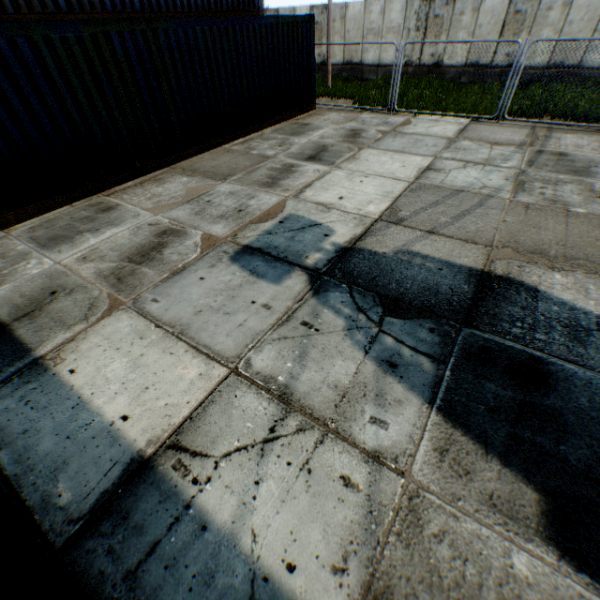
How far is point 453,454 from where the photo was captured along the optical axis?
2596mm

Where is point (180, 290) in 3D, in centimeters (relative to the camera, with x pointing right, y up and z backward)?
(-175, 14, -439)

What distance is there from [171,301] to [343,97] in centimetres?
1567

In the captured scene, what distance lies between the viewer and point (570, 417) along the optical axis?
279 centimetres

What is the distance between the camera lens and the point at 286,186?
7.06 metres

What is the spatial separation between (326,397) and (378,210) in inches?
167

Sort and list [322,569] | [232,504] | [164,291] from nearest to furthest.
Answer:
[322,569]
[232,504]
[164,291]

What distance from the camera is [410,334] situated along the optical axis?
3.60 meters

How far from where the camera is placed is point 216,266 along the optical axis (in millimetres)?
4785

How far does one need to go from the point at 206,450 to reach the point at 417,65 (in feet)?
72.6

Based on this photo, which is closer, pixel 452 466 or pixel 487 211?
pixel 452 466

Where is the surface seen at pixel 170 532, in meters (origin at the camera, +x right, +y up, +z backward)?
(-0.98, -1.76, -2.27)

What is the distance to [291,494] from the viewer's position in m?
2.42

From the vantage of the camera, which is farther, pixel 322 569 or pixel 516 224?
pixel 516 224

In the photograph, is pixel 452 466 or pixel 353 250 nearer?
pixel 452 466

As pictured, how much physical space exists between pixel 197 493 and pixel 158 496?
31cm

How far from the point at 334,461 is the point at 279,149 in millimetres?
8942

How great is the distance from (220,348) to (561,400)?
11.7ft

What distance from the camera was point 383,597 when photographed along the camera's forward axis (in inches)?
77.5

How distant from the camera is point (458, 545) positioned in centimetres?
215

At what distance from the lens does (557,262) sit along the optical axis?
4496 mm

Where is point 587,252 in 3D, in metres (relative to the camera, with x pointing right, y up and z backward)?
(4.46, 0.73, -4.66)

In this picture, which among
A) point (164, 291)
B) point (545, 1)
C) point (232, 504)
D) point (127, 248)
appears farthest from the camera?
point (545, 1)
